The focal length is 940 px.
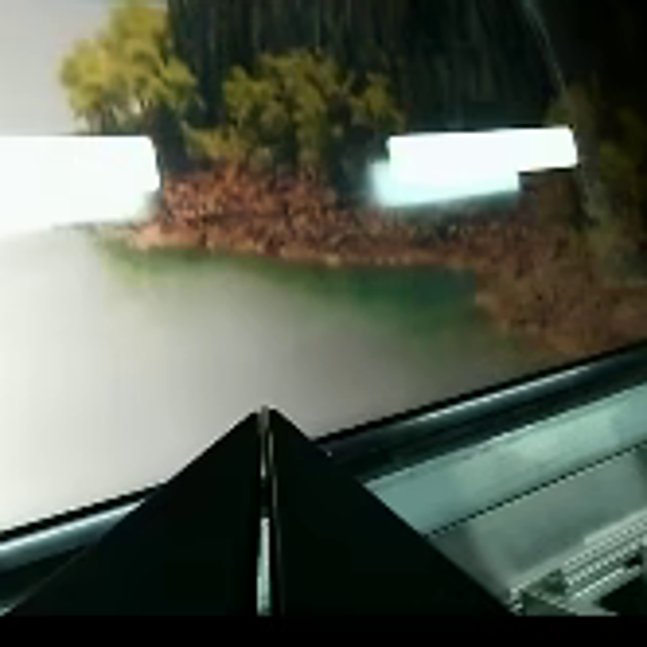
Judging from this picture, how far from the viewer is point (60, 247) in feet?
1.418

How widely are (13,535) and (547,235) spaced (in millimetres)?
424

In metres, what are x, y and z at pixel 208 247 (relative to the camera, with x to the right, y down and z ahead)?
(-0.060, -0.040, 0.486)

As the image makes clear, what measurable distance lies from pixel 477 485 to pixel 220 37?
0.304m

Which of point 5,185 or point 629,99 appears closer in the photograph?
point 5,185

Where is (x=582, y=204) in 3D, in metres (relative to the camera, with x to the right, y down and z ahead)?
(0.189, -0.087, 0.698)

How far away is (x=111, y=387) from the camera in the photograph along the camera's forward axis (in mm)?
441

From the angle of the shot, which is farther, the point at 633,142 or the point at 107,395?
the point at 633,142

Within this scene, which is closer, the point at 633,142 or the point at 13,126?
the point at 13,126

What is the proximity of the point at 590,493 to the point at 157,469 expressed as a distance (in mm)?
325

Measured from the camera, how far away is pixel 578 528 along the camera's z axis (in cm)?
62.3

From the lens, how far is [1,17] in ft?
1.401

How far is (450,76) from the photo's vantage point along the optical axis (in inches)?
24.50

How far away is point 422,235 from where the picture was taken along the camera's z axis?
59.0 centimetres

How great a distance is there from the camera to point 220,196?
49.5cm

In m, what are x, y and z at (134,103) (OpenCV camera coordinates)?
(-0.096, -0.112, 0.466)

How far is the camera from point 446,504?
559mm

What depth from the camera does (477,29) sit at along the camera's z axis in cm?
64.6

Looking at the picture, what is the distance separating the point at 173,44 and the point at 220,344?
0.160m

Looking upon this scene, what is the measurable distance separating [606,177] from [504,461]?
0.255 m

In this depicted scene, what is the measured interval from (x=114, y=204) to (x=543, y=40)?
0.384m
